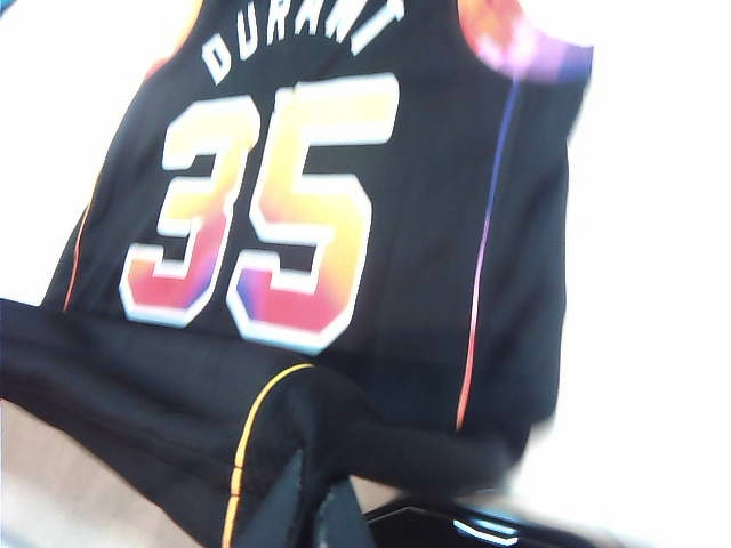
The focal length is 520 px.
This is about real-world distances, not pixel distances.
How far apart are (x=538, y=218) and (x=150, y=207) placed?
1.054 feet

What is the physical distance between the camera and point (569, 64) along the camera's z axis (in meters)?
0.287

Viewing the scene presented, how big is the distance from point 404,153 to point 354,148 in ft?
0.127

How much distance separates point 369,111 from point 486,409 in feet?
0.666

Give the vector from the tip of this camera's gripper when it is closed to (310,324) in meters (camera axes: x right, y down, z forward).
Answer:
(-0.030, -0.004, 0.230)

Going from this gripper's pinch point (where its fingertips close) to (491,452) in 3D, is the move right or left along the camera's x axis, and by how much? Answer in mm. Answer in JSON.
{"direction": "right", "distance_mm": 65}

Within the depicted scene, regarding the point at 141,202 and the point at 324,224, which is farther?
the point at 141,202

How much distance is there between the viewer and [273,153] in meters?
0.380

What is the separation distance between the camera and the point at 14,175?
0.581 metres

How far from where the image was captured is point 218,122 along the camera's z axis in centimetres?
42.0

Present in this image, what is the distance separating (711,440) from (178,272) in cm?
34.9

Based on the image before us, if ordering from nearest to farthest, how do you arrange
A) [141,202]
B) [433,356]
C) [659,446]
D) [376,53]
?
[659,446] → [433,356] → [376,53] → [141,202]

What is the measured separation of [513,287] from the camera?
10.55 inches

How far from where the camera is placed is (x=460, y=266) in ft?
0.936

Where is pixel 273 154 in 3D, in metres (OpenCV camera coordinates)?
(-0.072, -0.086, 0.379)

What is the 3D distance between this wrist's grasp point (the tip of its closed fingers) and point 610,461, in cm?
18.0

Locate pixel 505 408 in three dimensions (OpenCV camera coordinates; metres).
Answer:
(0.065, 0.067, 0.256)

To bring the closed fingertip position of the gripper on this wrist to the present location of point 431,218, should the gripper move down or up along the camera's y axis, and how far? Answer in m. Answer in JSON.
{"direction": "up", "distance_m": 0.069}

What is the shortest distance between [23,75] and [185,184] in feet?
1.293

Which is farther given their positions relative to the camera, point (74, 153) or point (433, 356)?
point (74, 153)

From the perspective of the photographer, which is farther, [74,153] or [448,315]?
[74,153]

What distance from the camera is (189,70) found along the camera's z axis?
18.08 inches

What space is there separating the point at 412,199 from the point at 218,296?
159mm

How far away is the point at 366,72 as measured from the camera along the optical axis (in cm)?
35.5

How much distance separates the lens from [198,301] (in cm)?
38.1

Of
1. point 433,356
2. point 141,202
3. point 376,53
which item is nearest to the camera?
point 433,356

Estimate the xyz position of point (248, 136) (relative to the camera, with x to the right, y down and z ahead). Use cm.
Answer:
(-9.5, -10.4, 39.8)
